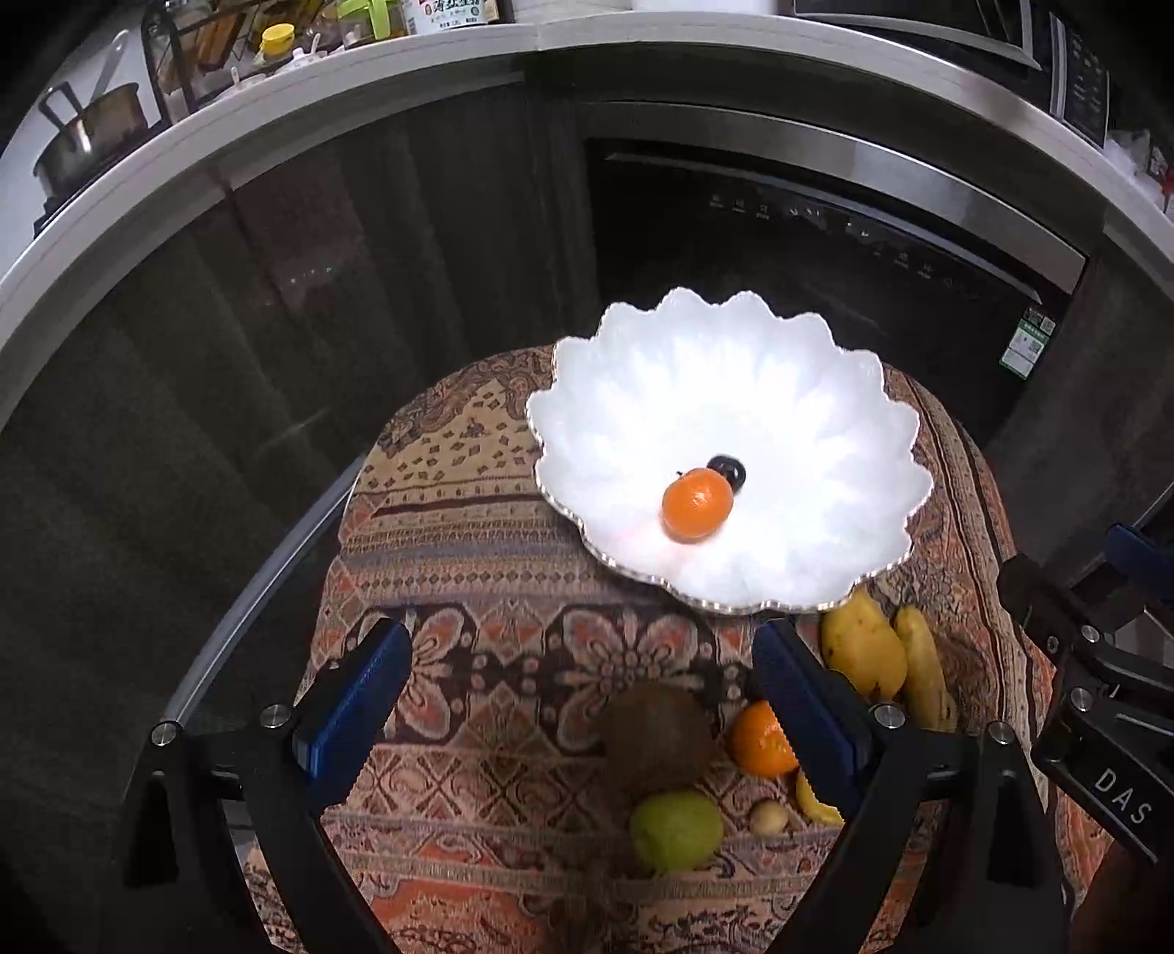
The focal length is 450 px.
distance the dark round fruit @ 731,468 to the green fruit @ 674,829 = 23 cm.
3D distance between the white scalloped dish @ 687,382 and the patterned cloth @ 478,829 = 36 cm.
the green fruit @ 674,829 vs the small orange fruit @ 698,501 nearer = The green fruit.
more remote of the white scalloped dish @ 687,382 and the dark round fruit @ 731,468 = The white scalloped dish.
